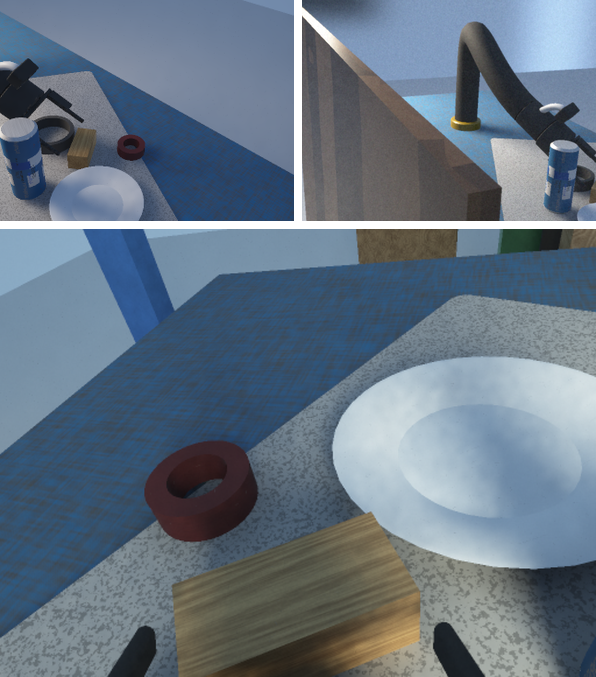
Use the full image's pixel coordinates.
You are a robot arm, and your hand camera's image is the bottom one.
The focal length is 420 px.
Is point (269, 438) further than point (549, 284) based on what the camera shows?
No

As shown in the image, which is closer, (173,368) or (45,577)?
(45,577)

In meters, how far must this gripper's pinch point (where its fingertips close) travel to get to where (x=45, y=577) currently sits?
0.154

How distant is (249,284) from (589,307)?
1.111 ft

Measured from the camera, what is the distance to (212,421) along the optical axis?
290 millimetres

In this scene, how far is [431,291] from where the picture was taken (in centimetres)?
38.5

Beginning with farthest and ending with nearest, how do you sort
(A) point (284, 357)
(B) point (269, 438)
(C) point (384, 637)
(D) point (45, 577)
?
(A) point (284, 357)
(B) point (269, 438)
(D) point (45, 577)
(C) point (384, 637)

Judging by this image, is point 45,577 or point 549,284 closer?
point 45,577

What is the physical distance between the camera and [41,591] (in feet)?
0.674

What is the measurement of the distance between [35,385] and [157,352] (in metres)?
2.559

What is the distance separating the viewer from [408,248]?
8.102 ft

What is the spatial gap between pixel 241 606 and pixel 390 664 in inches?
2.25

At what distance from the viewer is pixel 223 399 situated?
1.016ft

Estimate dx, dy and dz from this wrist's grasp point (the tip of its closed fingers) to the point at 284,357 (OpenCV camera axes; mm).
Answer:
(-10, -131, 219)

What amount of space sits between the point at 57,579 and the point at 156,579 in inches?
2.19

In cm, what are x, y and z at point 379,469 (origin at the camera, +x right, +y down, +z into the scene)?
(4.0, 0.8, 20.7)

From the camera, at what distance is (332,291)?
0.429 m

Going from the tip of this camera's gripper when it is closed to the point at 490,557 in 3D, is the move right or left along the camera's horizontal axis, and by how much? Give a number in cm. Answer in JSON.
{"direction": "right", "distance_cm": 7.2}

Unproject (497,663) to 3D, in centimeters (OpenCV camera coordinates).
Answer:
(6.7, 7.1, 14.3)

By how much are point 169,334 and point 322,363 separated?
0.184 meters

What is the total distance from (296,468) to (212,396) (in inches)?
4.50

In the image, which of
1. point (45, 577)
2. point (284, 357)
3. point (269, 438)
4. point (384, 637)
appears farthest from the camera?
point (284, 357)

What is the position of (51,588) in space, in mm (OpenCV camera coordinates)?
(-120, 66, 206)

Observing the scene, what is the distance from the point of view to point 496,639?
14.9 cm

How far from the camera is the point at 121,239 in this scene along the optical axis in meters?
1.191

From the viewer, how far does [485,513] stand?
0.605ft
